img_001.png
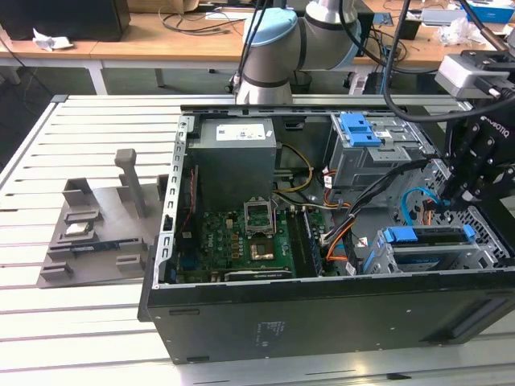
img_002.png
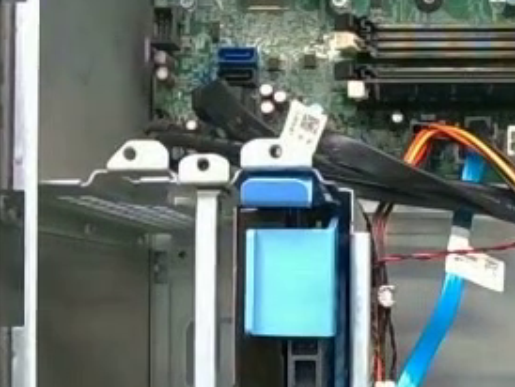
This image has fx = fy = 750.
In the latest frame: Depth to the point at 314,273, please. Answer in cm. 18.0 cm
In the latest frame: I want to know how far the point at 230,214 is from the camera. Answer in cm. 19.7 cm
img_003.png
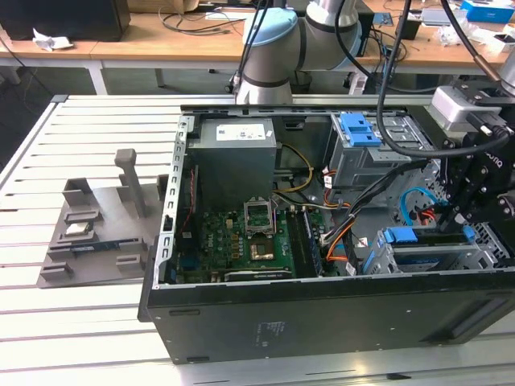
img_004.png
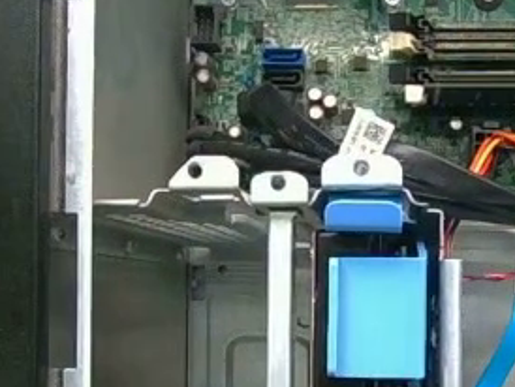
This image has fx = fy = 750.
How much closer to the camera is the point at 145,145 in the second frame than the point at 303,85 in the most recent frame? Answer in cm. 11.5 cm
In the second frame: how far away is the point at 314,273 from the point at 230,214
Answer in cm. 3.0 cm
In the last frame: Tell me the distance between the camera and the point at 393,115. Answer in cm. 30.1 cm
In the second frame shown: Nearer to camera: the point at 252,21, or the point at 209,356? the point at 209,356
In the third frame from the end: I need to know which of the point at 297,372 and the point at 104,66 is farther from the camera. the point at 104,66
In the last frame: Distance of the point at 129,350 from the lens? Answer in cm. 24.6 cm
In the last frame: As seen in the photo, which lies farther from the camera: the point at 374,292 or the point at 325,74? the point at 325,74
